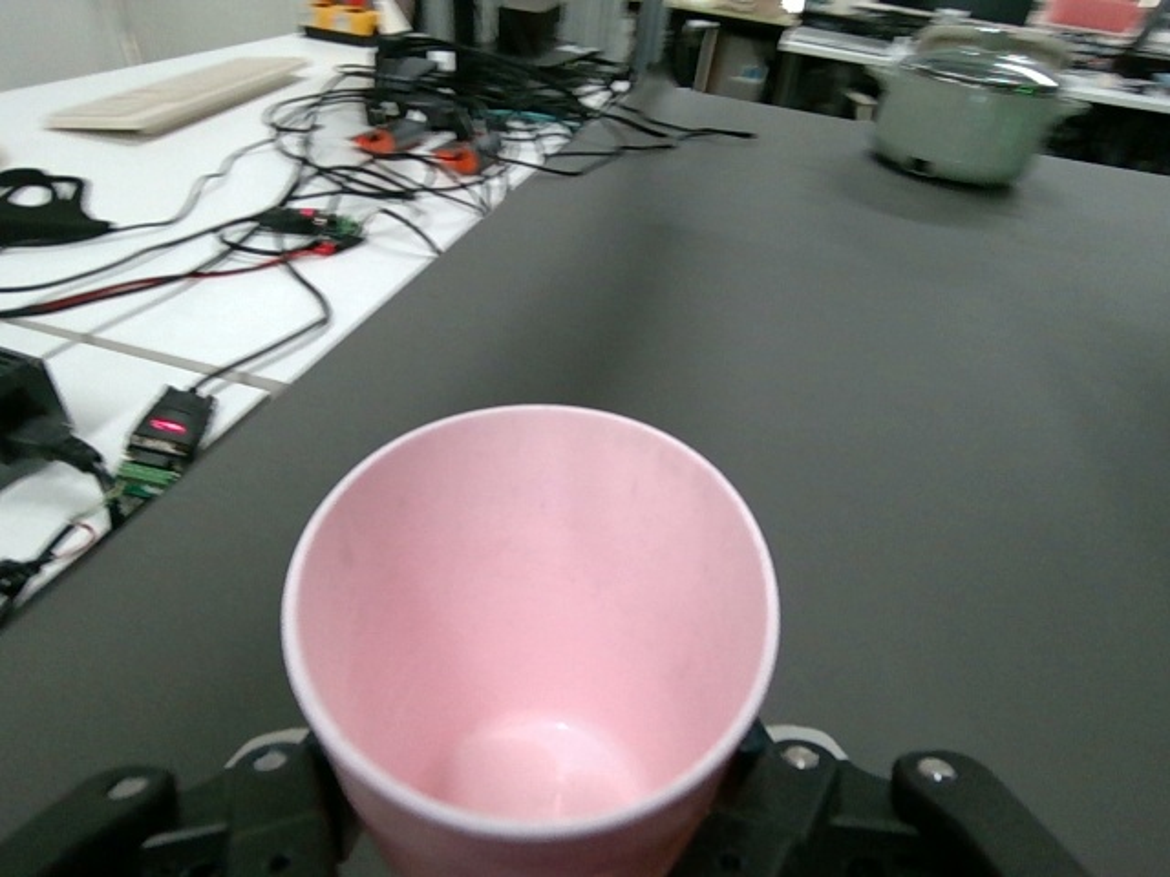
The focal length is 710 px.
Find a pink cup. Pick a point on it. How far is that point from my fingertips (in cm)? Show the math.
Where the fingertips would meet: pixel (546, 714), depth ≈ 16.4 cm
Pink cup: pixel (531, 623), depth ≈ 16.2 cm
Ahead = object depth − fingertip depth = 16.2 − 16.4 = -0.2 cm
Right of the fingertips ≈ -0.3 cm
Down from the fingertips ≈ -2.2 cm
Distance = √(ahead² + right² + down²) = √((-0.2)² + (-0.3)² + (-2.2)²) = 2.2 cm
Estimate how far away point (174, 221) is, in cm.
67.0
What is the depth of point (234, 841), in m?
0.09
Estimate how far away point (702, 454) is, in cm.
46.2
